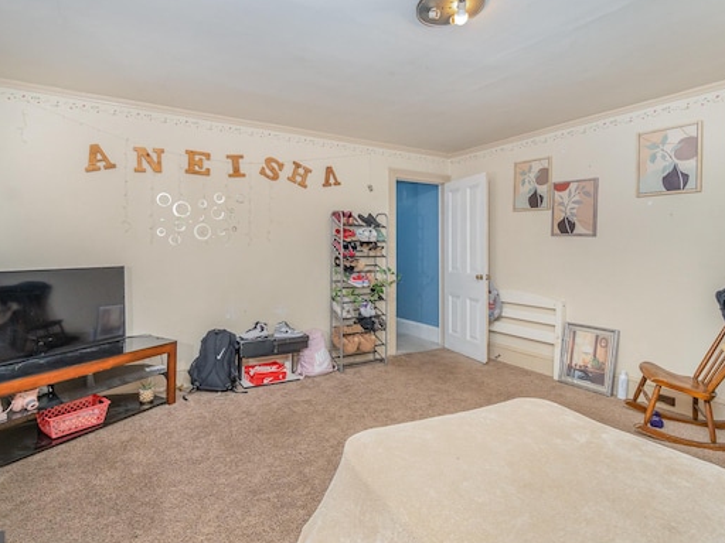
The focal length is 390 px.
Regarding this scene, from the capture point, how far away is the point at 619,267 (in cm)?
335

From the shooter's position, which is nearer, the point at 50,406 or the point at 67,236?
the point at 50,406

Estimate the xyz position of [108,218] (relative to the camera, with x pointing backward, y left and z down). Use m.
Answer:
(-3.09, 2.02, -0.43)

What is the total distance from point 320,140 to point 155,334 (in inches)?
95.0

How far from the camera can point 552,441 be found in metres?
1.34

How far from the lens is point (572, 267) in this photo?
145 inches

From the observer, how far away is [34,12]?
193cm

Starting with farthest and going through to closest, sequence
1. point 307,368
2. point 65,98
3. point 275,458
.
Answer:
point 307,368 → point 65,98 → point 275,458

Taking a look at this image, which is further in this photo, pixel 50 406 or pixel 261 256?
pixel 261 256

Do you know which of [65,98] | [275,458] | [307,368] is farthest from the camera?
[307,368]

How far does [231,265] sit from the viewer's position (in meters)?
3.61

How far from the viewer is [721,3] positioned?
183 cm

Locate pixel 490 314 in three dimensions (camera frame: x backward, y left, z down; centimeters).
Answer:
(-433, -142, 47)

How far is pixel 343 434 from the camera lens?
2.57m

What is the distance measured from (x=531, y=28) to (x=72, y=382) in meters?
3.70

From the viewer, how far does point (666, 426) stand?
2.77 m

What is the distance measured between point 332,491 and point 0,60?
3.21 m

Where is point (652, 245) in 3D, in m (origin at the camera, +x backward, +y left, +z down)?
(-3.15, -2.34, -0.21)

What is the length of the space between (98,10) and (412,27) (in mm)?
1584

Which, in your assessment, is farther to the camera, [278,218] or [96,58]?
[278,218]

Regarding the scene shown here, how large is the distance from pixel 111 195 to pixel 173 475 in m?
2.21

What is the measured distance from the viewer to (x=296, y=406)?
3.03 metres

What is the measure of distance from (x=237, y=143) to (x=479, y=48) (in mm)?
2275
